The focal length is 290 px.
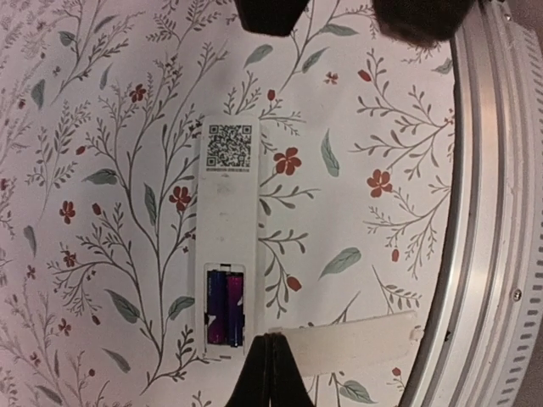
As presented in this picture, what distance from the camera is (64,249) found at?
7.15 inches

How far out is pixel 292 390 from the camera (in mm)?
61

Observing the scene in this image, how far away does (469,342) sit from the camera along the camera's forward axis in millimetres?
170

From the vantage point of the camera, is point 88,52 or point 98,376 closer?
point 98,376

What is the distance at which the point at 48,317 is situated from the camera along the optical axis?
17.6 centimetres

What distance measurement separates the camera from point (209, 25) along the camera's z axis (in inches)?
7.73

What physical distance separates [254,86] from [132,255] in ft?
0.471

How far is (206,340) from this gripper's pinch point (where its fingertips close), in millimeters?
80

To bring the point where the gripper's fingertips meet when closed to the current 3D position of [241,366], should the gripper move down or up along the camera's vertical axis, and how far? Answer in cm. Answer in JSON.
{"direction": "down", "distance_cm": 6.0}

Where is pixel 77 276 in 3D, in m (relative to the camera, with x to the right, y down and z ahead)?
(-0.144, 0.058, 0.179)

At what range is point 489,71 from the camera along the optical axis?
190 millimetres

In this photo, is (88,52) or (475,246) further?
(88,52)

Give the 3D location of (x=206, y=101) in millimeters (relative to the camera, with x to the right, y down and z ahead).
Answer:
(-43, -68, 190)

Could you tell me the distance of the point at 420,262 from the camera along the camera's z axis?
0.177m

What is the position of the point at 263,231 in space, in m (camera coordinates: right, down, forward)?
(-0.004, 0.020, 0.181)

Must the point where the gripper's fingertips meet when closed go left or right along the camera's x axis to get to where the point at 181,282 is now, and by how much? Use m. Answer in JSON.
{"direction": "left", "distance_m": 0.058}

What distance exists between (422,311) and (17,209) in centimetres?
33.4

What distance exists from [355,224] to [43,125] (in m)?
0.263

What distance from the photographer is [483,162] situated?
18.3cm

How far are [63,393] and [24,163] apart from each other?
20.5cm

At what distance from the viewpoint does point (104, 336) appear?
6.89 inches

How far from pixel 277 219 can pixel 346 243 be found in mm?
47

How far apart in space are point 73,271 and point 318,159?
197 millimetres

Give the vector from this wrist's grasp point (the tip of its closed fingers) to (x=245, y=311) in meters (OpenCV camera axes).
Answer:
(-0.014, 0.011, 0.064)
